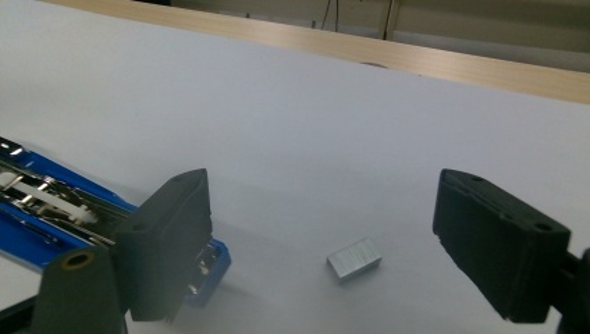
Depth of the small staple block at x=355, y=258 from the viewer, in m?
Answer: 0.149 m.
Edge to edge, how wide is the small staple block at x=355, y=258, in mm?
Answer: 13 mm.
